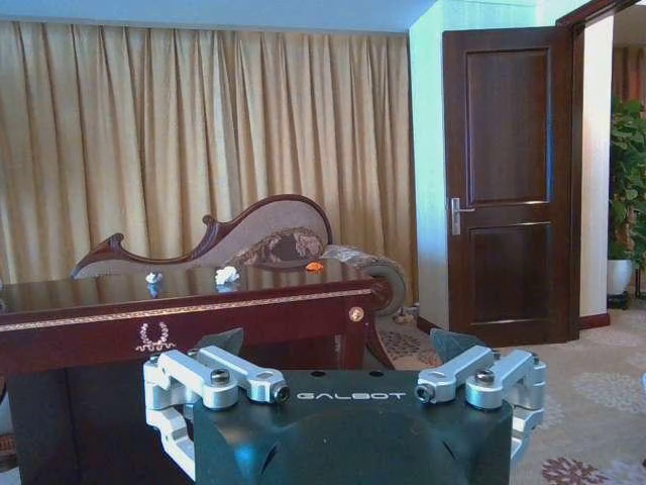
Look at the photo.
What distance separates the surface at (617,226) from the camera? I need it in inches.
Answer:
119.2
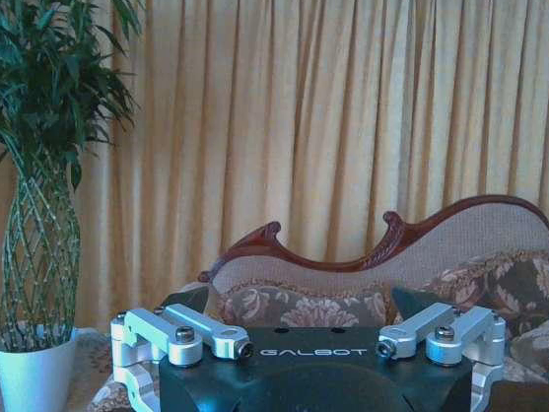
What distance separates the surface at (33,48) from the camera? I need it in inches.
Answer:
59.5
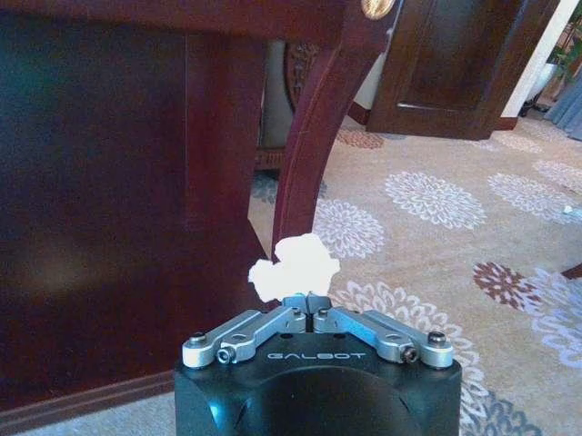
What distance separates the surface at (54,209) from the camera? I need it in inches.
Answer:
33.2
